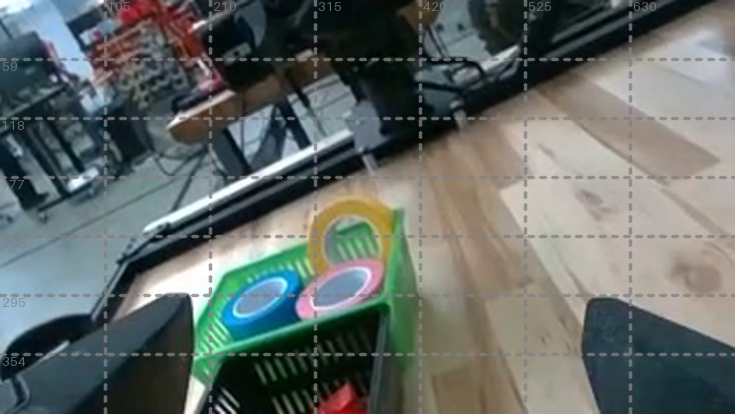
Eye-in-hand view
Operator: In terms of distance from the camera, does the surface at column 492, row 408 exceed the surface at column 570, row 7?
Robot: no
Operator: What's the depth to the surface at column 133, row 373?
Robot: 79mm
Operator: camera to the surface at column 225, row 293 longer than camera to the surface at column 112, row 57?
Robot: no
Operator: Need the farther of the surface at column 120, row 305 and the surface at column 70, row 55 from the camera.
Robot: the surface at column 70, row 55
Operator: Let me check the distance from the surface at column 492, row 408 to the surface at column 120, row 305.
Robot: 501mm
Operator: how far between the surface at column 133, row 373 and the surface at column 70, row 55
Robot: 4702mm
